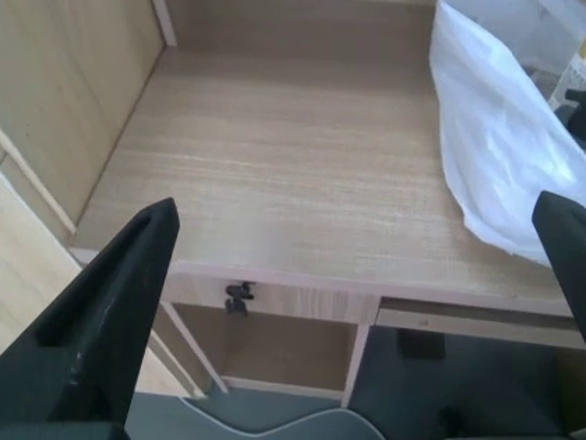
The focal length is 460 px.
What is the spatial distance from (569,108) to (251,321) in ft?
2.54

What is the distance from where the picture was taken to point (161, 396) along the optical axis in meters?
1.07

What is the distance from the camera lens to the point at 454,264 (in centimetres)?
44.3

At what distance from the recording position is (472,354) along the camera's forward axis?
3.619ft

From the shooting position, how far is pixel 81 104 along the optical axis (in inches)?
18.29

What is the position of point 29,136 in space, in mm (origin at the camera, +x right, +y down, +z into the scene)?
(-220, -70, 397)

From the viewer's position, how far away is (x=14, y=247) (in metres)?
0.49

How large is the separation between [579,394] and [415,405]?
34.4 centimetres

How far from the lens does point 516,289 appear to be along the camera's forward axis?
42.7 centimetres

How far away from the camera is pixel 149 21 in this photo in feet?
1.94

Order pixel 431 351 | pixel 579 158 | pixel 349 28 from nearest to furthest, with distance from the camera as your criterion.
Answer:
pixel 579 158 → pixel 349 28 → pixel 431 351

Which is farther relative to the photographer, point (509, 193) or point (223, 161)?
point (223, 161)

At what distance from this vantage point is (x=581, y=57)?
1.406 ft

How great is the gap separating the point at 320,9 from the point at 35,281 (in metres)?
0.53

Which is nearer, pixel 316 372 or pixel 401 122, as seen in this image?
pixel 401 122

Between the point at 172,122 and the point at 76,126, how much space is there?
121 mm

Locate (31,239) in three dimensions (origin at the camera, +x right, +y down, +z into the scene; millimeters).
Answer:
(-257, 19, 463)

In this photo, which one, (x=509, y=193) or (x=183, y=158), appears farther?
(x=183, y=158)

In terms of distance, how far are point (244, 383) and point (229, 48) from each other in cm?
70.1

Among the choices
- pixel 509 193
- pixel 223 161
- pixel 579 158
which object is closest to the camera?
pixel 579 158

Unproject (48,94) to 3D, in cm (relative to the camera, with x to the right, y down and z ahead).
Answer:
(-21.4, -11.0, 41.5)

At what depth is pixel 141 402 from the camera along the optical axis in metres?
1.07

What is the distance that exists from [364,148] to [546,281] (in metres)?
0.23
